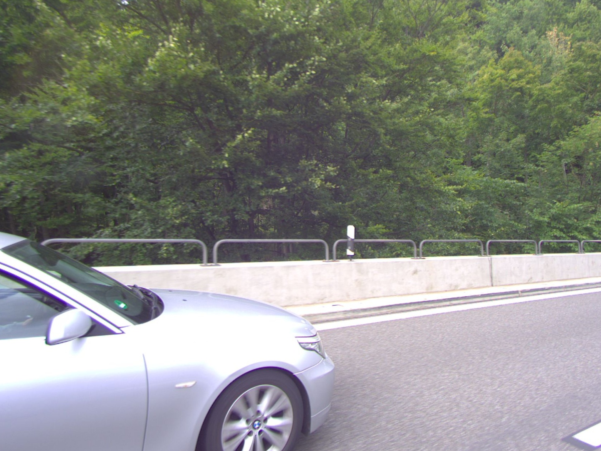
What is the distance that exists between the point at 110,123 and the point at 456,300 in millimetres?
8433

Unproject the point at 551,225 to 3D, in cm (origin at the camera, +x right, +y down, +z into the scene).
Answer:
(1183, -2, 1821)

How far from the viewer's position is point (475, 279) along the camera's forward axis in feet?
30.4

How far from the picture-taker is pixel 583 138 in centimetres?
1742

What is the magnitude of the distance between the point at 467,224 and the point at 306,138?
11.7m

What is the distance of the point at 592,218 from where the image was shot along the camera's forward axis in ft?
64.5

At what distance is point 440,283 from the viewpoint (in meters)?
8.63

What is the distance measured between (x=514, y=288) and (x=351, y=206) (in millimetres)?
4855

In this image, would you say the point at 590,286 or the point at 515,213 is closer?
the point at 590,286

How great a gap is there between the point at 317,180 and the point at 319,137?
212 centimetres

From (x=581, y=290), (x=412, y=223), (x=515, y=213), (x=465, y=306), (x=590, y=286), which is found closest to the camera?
(x=465, y=306)

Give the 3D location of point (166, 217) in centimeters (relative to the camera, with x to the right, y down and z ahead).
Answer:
(-310, -17, 868)

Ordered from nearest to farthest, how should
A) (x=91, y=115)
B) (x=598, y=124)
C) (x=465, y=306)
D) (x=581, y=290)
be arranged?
(x=91, y=115) < (x=465, y=306) < (x=581, y=290) < (x=598, y=124)

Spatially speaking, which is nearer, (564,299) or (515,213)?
(564,299)

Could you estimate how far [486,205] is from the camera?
1898 cm

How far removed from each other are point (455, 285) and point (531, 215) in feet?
38.6

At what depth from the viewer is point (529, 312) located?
6.88m

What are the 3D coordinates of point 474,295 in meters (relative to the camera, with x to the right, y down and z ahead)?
(3.68, 1.42, 8.16)

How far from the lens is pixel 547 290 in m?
9.28

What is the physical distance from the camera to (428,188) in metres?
13.4

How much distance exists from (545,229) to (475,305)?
44.2 ft

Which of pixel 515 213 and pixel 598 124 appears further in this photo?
pixel 515 213

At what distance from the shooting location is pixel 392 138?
39.3 ft
